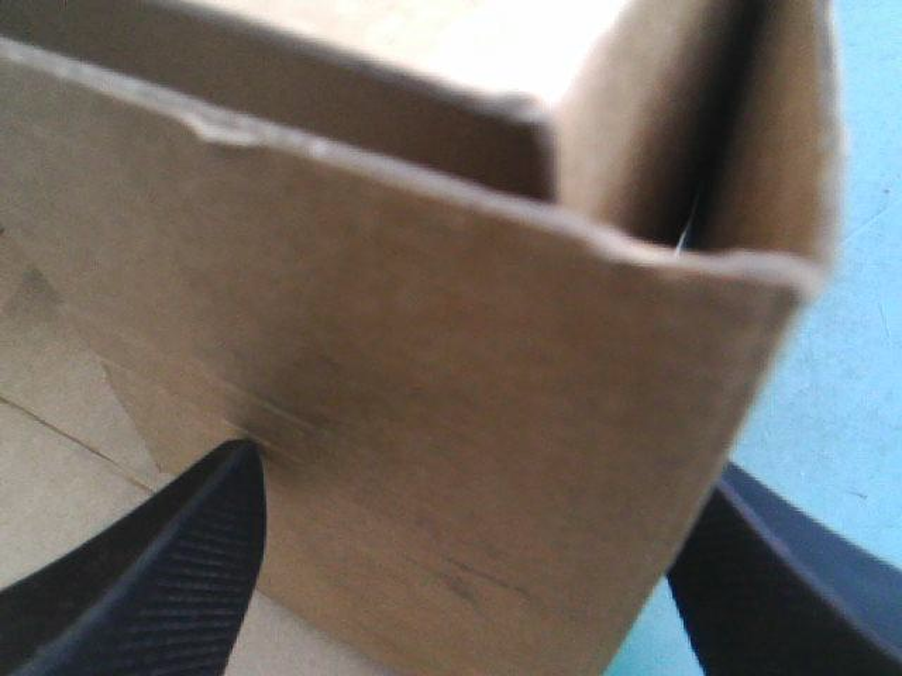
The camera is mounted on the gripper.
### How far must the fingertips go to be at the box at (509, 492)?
~2.9 centimetres

